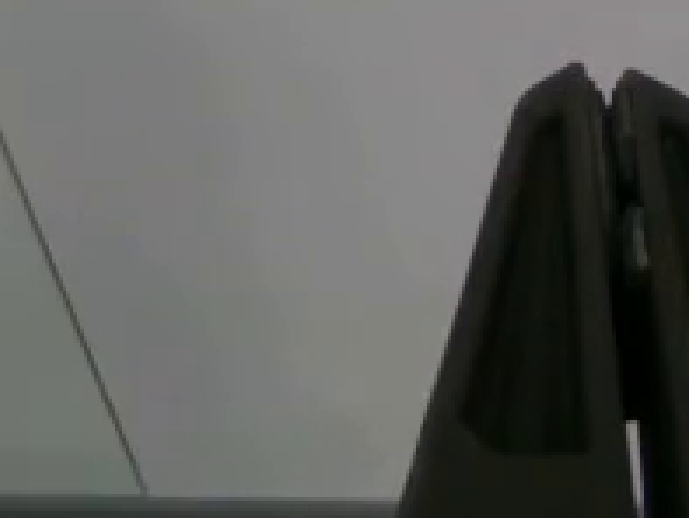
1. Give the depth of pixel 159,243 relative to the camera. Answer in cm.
I'd estimate 57.1 centimeters.
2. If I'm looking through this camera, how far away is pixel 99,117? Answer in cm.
Approximately 51.5 centimeters.
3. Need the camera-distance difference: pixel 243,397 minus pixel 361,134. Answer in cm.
Pixel 243,397 sits 17.4 centimeters further back.
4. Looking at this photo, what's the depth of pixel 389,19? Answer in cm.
The camera is 44.9 centimeters from pixel 389,19.
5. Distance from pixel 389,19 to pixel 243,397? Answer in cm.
28.9 centimeters
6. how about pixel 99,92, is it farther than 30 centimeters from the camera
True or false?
True
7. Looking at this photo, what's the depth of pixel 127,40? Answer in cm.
I'd say 48.0 centimeters.
